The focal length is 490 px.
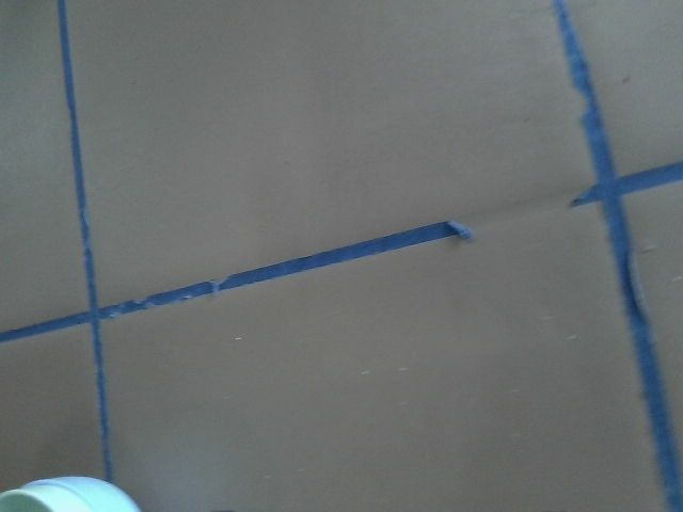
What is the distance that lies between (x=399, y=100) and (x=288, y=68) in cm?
9.0

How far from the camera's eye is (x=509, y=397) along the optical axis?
287 millimetres

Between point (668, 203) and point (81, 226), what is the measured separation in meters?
0.432

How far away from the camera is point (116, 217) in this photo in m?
0.411

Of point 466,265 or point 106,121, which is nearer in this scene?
point 466,265

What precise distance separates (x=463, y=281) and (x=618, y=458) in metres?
0.125

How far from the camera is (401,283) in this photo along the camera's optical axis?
12.39 inches

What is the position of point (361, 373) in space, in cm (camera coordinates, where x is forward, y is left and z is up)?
(32.2, -1.2, -7.8)

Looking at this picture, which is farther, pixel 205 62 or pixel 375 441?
pixel 205 62

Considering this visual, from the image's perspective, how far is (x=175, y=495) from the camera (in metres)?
0.372

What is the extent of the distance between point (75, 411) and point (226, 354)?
0.162 m

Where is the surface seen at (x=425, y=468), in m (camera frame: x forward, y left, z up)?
(0.302, -0.050, -0.131)

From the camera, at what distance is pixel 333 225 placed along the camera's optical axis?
336mm

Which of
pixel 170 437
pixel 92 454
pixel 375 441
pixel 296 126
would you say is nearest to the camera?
pixel 375 441

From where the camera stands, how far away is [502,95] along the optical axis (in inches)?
11.74

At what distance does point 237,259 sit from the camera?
14.30 inches

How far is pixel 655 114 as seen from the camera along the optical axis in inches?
10.49

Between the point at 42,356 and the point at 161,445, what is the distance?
0.149m

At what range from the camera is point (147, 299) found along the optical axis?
39.4 centimetres

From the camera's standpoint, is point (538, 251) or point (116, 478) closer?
point (538, 251)

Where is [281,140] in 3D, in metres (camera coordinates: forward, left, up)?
(0.355, 0.044, 0.082)

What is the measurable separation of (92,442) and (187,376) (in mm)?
114

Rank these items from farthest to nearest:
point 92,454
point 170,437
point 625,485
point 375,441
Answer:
point 92,454
point 170,437
point 375,441
point 625,485
